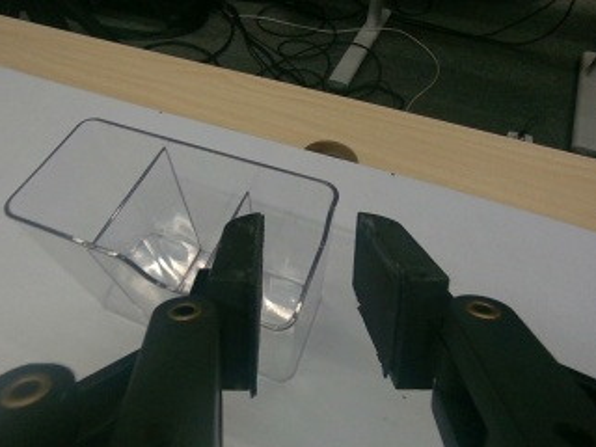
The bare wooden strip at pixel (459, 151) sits 34.9 centimetres from the camera.
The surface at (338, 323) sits 23.9 centimetres from the camera.
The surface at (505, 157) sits 34.5 centimetres from the camera.
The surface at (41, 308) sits 23.8 centimetres from the camera.
